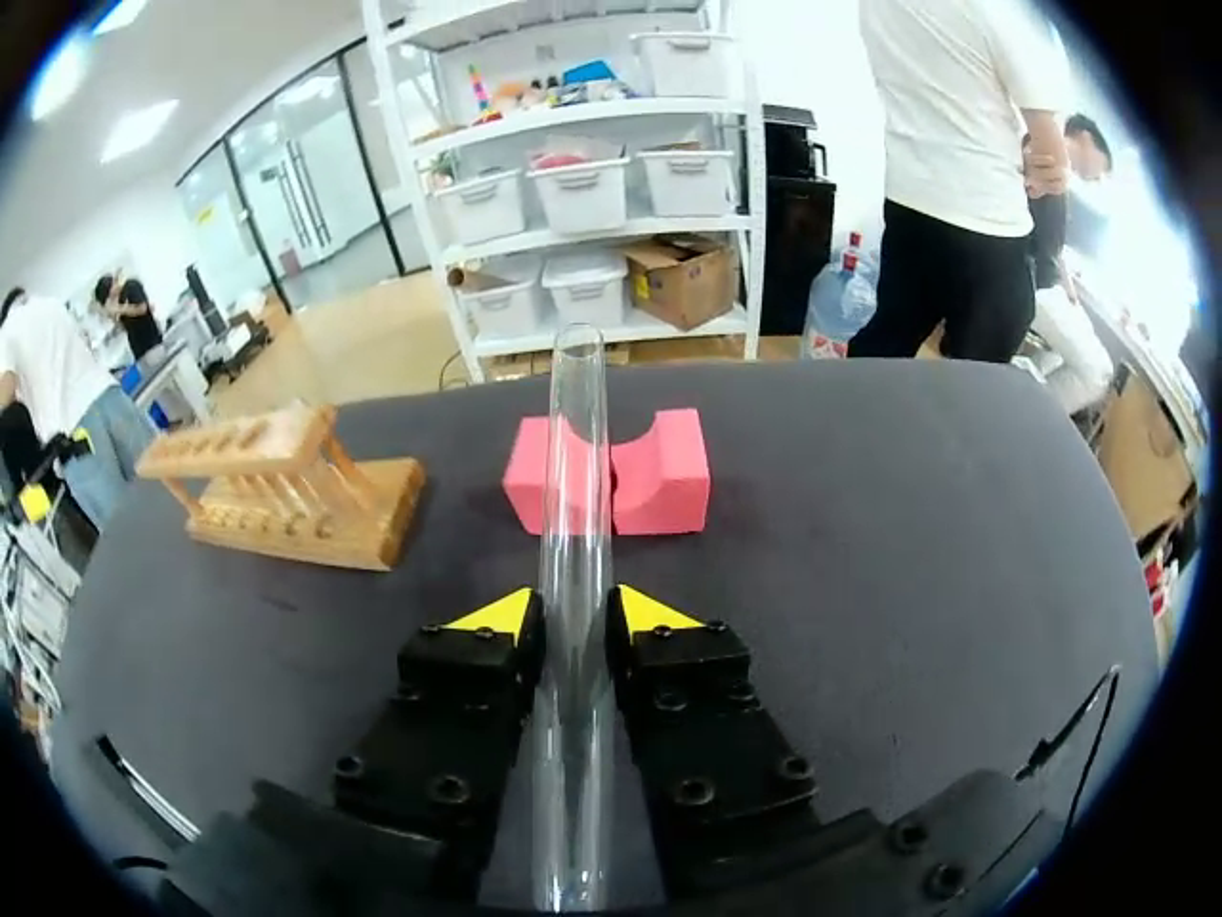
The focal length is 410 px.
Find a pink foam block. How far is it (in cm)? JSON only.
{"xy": [659, 497], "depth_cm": 16.2}
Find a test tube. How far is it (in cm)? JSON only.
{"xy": [575, 702], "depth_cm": 9.1}
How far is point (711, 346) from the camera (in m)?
1.586
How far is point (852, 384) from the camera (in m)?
0.232
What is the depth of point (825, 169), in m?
1.135
